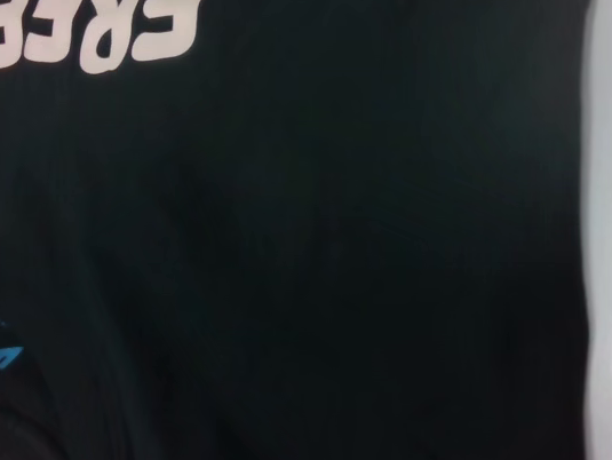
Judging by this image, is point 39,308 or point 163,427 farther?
point 39,308

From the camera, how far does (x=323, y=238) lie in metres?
0.243

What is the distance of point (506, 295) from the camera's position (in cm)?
20.8

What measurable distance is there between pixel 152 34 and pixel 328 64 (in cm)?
9.5

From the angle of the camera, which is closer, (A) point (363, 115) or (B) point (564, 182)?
(B) point (564, 182)

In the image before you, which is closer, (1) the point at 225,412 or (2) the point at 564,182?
(2) the point at 564,182

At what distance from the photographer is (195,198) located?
10.82 inches

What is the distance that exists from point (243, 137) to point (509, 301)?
120 mm

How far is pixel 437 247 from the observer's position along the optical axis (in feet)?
0.726

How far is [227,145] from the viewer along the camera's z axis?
10.73 inches

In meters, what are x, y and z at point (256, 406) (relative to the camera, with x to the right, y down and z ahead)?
(-0.017, 0.061, 0.241)

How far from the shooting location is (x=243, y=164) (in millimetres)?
267

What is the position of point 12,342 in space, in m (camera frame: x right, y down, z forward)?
(-0.129, 0.049, 0.307)

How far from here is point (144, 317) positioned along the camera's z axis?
0.898ft

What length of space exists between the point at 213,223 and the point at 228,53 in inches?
2.81

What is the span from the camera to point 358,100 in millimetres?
247

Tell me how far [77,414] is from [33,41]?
188 mm

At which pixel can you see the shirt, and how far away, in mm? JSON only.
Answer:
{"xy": [333, 240], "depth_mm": 240}
